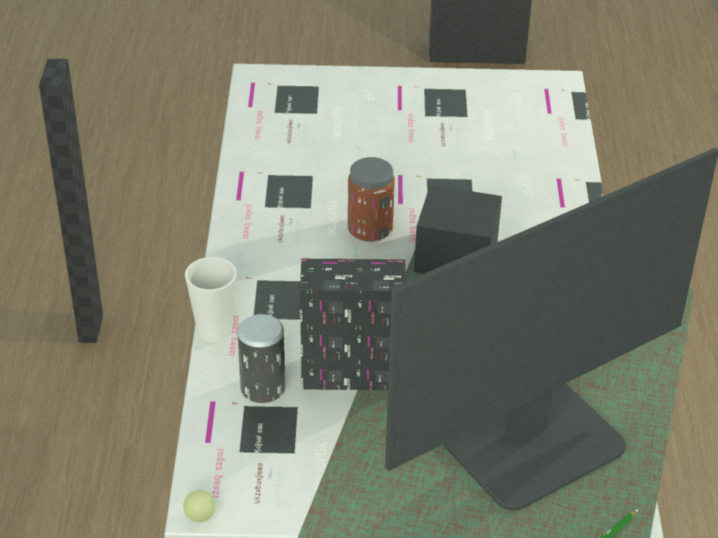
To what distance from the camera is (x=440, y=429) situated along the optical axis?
190.8cm

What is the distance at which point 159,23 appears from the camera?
4578 mm

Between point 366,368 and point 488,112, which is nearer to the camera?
point 366,368

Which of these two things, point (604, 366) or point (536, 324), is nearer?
point (536, 324)

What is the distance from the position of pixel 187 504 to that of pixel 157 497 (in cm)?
124.3

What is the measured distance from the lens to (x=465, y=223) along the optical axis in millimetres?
2290

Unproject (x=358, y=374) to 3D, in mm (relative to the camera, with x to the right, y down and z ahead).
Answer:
(-1, 153, 2126)

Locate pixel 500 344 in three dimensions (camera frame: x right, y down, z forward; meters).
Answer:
(0.180, 0.097, 1.875)

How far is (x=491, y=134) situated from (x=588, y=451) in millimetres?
768

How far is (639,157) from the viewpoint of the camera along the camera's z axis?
4.09m

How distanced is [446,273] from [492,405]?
0.29 meters

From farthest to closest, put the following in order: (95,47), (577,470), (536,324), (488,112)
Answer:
(95,47), (488,112), (577,470), (536,324)

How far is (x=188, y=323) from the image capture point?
3561 millimetres

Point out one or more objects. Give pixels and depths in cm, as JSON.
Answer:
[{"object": "cup", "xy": [212, 297], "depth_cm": 214.6}, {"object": "box", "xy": [454, 226], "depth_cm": 228.4}]

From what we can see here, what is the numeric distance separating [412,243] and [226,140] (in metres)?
0.42

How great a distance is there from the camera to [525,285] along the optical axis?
1831 millimetres

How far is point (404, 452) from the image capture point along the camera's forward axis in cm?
189.2

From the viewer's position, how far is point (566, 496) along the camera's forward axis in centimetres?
200.3
